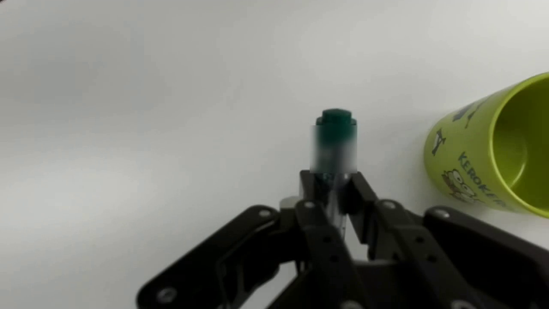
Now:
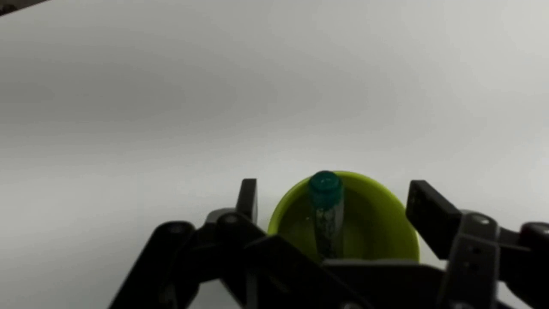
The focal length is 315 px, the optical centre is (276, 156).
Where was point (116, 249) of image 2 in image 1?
[255, 154]
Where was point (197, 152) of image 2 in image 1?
[316, 58]
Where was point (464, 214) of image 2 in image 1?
on the gripper
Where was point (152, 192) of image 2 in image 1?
[278, 101]
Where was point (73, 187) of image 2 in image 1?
[206, 102]
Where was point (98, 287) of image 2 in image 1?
[245, 187]
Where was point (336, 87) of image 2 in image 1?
out of view
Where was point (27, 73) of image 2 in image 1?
out of view
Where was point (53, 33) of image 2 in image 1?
out of view
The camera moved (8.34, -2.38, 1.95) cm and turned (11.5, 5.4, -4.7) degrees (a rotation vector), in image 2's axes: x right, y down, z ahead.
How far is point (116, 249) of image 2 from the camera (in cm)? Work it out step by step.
In image 1: (255, 154)
Lens distortion: small
With the camera's turn undone = (255, 154) rotated by (-11.5, -5.4, 4.7) degrees = (222, 215)
Shift in x = 222 - 116 = 106 px
Pixels from centre = 222 - 276 = -54 px
Depth = (focal length * move right - pixels from centre * move ahead) / shift = (315 * 8.34 - (-54) * 1.95) / 106 = (2627.1 - (-105.3)) / 106 = 2732.4 / 106 = 25.8 cm
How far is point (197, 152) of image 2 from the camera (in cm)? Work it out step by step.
In image 1: (316, 58)
Lens distortion: small
With the camera's turn undone = (316, 58) rotated by (-11.5, -5.4, 4.7) degrees = (290, 127)
Shift in x = 290 - 197 = 93 px
Pixels from centre = 290 - 276 = 14 px
Depth = (focal length * move right - pixels from centre * move ahead) / shift = (315 * 8.34 - 14 * 1.95) / 93 = (2627.1 - 27.3) / 93 = 2599.8 / 93 = 28.0 cm
